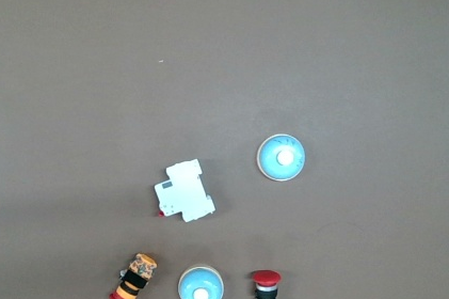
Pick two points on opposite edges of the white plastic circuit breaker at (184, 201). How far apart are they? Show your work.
Actual size ≈ 7.8 cm
Endpoints: (172, 165), (192, 221)
Size in the image = sqrt((192 - 172)^2 + (221 - 165)^2) = 59 px
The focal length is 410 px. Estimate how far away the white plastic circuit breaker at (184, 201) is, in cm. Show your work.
Distance = focal length * actual size / size in the image = 410 * 7.8 / 59 = 54.2 cm
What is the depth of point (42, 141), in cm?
58.0
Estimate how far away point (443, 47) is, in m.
0.555
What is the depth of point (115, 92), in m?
0.572
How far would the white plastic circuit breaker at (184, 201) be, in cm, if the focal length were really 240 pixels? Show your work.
Distance = focal length * actual size / size in the image = 240 * 7.8 / 59 = 31.7 cm
